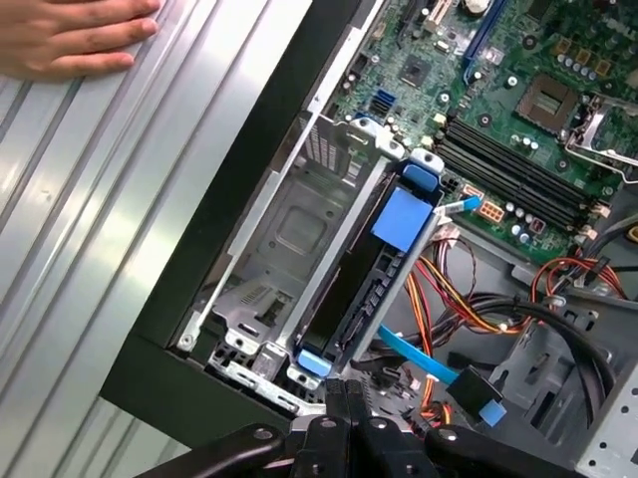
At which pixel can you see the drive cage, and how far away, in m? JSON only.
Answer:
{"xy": [284, 225], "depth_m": 0.349}

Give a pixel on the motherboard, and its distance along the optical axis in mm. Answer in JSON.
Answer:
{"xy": [498, 90], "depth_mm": 328}

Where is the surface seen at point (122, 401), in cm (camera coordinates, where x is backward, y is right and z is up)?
(-18.2, -9.2, -7.3)

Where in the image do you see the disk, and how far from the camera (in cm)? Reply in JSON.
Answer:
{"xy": [359, 284], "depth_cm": 19.8}

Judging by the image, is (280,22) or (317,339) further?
(280,22)

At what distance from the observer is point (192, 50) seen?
1.157ft

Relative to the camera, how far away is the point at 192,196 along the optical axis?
0.356 metres

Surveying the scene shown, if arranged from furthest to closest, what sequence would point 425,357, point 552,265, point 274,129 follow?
point 552,265
point 425,357
point 274,129

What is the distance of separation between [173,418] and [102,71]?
0.312 metres

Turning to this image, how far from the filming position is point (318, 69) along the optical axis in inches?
6.97

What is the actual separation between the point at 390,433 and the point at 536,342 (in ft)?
0.770

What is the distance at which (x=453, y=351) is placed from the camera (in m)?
0.349

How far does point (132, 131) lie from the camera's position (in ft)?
1.164

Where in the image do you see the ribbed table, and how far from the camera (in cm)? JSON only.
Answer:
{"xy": [90, 229], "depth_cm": 35.7}

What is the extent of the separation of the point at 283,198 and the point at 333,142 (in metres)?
0.126

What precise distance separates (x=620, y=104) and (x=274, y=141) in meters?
0.305

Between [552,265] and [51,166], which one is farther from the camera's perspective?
[51,166]

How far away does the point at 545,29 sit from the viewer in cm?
32.7

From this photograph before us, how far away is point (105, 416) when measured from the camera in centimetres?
36.1

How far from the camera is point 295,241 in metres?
0.349

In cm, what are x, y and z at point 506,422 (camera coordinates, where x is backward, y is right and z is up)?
(-30.5, 14.7, -14.0)
